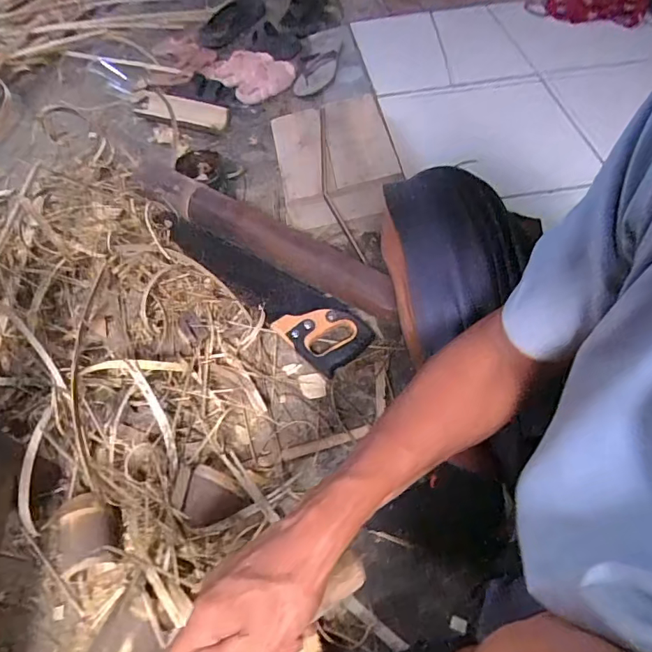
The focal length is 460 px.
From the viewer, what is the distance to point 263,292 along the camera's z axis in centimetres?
81.7

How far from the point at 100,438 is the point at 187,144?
30.12 inches

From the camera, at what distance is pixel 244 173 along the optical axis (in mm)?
1064

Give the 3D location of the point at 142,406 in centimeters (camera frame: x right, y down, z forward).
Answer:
(-29.7, 13.1, 75.2)

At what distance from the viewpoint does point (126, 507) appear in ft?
2.177

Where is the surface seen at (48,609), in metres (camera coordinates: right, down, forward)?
(-0.366, 0.373, 0.611)

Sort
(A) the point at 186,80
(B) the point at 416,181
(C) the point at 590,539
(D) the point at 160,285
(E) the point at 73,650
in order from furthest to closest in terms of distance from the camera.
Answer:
1. (A) the point at 186,80
2. (D) the point at 160,285
3. (E) the point at 73,650
4. (B) the point at 416,181
5. (C) the point at 590,539

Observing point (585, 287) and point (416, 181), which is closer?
point (585, 287)

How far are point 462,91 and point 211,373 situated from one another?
879 mm

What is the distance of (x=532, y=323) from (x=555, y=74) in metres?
1.079

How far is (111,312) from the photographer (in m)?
0.786

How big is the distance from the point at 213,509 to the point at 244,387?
209mm

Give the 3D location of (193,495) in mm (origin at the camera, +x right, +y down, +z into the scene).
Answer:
(-175, 225, 614)

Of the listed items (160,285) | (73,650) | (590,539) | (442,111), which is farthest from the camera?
(442,111)

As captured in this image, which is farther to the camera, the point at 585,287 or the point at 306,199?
the point at 306,199

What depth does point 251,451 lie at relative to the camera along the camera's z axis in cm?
70.3

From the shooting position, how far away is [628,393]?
0.778ft

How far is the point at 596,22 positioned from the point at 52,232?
139.2 cm

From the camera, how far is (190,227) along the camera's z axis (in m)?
0.829

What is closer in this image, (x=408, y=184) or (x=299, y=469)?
(x=408, y=184)

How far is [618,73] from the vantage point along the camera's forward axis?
1103mm

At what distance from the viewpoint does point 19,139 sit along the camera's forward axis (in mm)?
1085

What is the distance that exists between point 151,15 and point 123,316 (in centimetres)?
113.5
